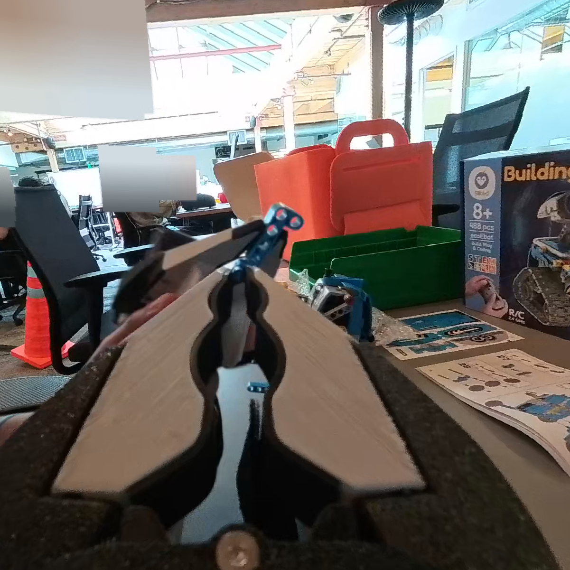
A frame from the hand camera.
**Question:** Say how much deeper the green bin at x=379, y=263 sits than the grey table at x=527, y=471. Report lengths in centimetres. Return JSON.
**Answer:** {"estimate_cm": 32.7}

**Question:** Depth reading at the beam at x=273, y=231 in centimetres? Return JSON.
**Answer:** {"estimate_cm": 17.9}

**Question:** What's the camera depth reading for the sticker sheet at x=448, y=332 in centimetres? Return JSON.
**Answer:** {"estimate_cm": 55.3}

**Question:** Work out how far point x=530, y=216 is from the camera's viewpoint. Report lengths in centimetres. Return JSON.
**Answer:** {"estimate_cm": 51.4}

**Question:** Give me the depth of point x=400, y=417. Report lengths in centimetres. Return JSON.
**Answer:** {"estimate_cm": 7.7}

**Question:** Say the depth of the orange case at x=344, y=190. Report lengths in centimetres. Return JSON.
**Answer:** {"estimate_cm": 80.3}

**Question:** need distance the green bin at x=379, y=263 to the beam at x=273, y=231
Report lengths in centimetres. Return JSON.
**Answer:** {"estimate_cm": 46.9}

